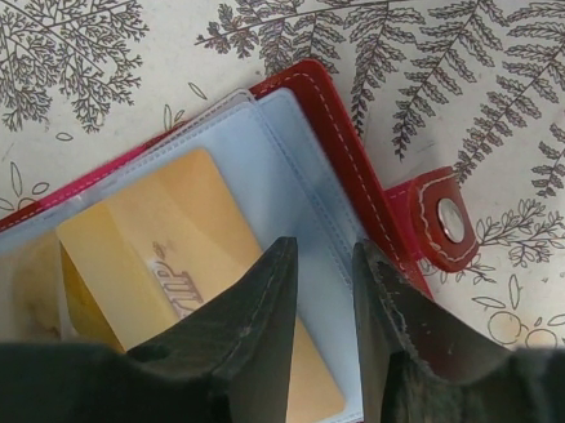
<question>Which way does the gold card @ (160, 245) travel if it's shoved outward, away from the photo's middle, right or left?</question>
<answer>left</answer>
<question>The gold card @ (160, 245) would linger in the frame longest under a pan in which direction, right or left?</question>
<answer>left</answer>
